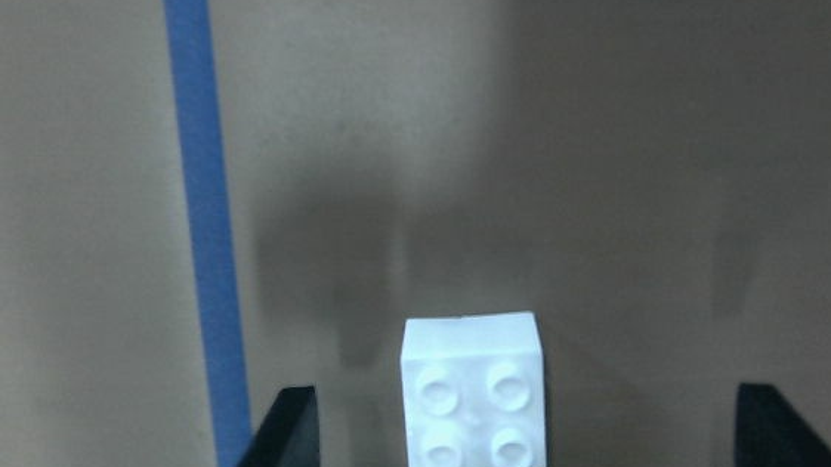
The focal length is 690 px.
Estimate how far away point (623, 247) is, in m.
0.17
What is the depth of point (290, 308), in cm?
17.5
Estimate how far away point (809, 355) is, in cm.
18.0
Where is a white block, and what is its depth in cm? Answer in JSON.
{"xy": [470, 370], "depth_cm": 15.9}
